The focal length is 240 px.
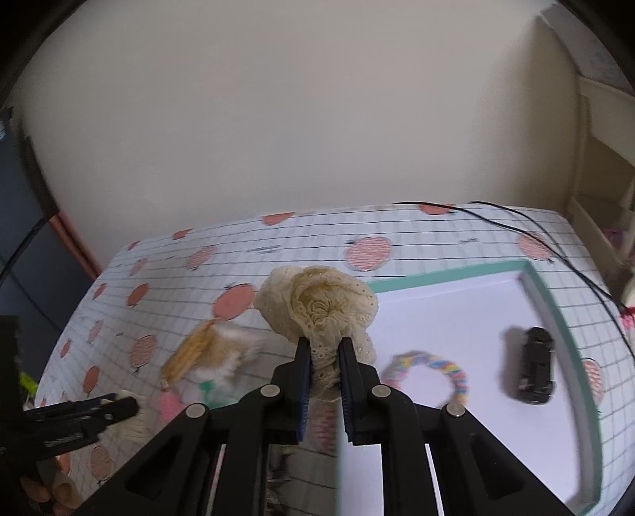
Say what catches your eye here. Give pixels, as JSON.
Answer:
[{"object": "cream lace scrunchie", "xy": [318, 304]}, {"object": "pastel braided hair tie", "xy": [429, 375]}, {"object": "black hair clip", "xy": [536, 365]}, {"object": "thin black cable", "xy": [556, 246]}]

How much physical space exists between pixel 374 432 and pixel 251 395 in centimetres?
4.2

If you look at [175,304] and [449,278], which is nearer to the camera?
[449,278]

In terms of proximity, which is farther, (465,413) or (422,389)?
(422,389)

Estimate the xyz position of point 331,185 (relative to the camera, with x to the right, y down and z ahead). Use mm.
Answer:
(19, -189, 462)

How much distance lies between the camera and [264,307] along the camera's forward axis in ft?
0.474

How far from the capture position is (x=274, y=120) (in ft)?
1.259

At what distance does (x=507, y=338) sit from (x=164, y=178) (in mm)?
773

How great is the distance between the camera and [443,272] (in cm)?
23.4

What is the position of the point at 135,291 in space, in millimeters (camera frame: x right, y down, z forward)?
(-416, 25, 431)

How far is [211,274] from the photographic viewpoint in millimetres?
385

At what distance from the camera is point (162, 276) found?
0.436 metres

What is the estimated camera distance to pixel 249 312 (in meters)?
0.303

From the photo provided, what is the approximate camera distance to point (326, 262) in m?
0.332

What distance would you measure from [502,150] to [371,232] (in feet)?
1.018

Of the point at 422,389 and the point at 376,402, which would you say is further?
the point at 422,389

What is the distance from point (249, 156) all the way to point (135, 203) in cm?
49.7

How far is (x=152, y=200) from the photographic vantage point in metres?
0.588
